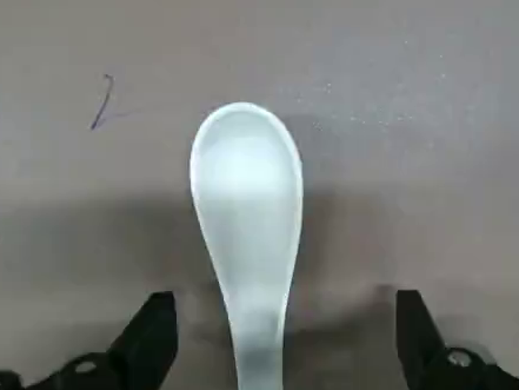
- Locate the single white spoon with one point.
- column 245, row 224
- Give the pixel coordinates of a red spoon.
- I don't see a red spoon.
